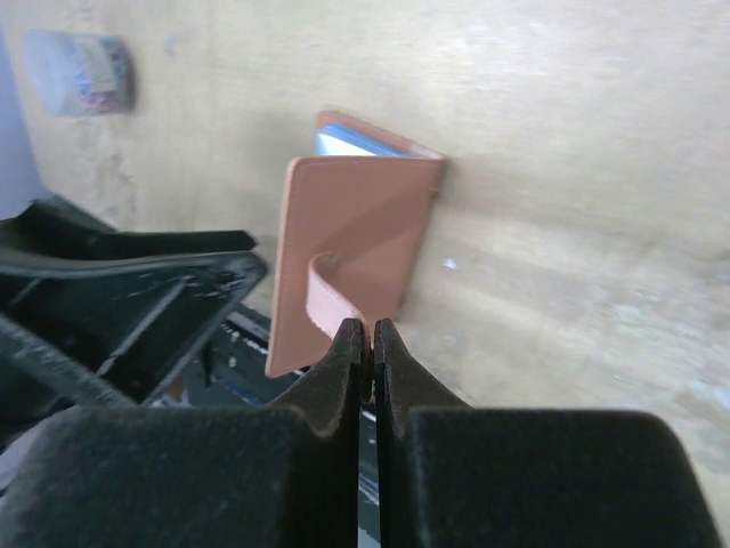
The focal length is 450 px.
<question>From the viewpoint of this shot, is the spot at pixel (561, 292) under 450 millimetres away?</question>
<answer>yes</answer>
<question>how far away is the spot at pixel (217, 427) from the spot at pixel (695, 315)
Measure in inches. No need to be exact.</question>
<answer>7 inches</answer>
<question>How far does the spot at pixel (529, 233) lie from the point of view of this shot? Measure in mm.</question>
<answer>196 millimetres</answer>
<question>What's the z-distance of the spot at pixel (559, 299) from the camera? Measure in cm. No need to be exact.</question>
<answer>20 centimetres</answer>
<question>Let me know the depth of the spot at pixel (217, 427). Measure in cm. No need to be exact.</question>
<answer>3 centimetres</answer>
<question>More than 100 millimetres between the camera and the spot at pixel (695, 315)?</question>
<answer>yes</answer>
